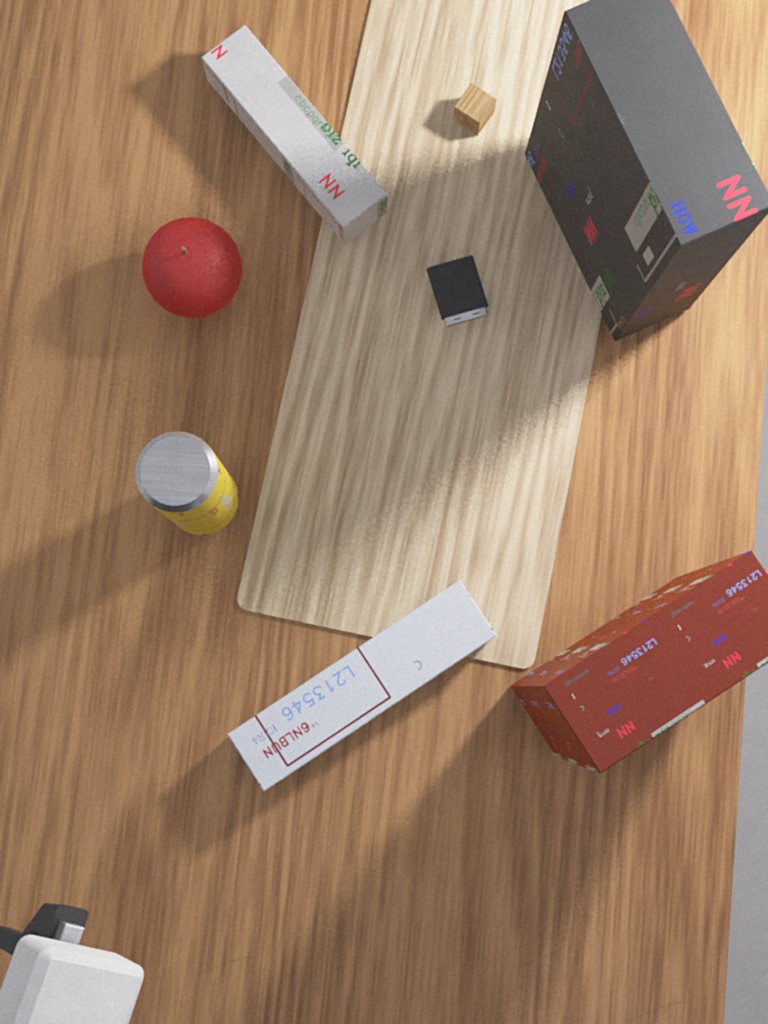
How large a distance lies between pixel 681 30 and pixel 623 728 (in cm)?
41.9

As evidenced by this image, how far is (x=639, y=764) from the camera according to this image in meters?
0.940

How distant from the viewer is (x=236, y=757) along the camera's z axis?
3.082ft

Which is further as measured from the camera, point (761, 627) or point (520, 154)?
point (520, 154)

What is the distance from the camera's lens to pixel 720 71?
39.78 inches

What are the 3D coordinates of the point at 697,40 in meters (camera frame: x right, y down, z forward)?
(0.245, -0.368, 1.014)

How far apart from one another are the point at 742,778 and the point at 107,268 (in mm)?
1146

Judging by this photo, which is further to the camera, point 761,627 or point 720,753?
point 720,753

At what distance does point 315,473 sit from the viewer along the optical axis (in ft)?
3.163

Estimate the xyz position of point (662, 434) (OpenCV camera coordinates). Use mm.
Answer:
(209, -58, 972)

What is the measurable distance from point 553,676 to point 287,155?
43.9 centimetres

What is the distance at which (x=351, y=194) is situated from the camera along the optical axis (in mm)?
953

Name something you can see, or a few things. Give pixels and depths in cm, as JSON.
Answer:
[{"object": "block", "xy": [474, 109], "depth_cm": 97.8}]

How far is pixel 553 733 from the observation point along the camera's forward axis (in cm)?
85.8

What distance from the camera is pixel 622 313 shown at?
929 millimetres

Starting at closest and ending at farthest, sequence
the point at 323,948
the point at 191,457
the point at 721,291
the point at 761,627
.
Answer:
the point at 761,627 → the point at 191,457 → the point at 323,948 → the point at 721,291

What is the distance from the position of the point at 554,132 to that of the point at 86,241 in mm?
361

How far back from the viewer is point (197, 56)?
1010 millimetres
